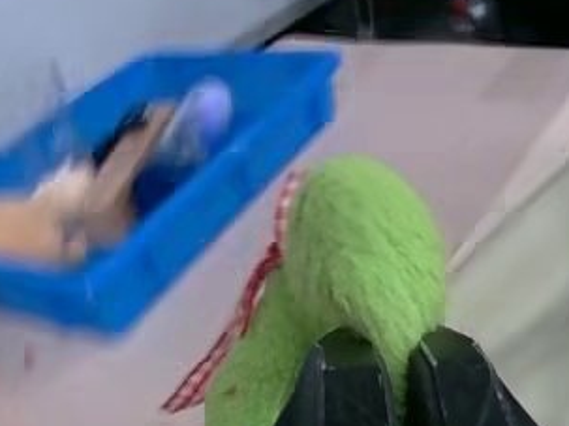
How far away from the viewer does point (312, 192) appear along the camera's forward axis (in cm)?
10.8

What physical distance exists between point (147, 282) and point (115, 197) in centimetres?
10.6

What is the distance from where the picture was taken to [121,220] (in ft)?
1.934

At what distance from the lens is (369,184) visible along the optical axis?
10.4 centimetres

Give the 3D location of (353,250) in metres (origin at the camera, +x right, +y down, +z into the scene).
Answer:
(0.009, 0.005, 0.097)

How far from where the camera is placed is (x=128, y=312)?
0.491 meters

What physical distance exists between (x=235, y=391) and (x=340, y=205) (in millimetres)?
41

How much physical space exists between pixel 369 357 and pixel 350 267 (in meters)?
0.017

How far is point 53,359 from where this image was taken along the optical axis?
49.2 cm

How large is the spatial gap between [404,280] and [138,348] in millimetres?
410

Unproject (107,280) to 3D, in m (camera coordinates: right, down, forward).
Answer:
(-0.110, 0.043, 0.465)

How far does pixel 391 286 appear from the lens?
0.306 feet

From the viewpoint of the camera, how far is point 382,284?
0.306ft

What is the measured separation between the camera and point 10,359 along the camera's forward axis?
503 millimetres

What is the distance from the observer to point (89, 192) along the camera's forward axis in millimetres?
604

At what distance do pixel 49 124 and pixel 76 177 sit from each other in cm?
4.8

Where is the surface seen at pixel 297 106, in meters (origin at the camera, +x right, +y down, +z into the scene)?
(0.011, -0.087, 0.634)
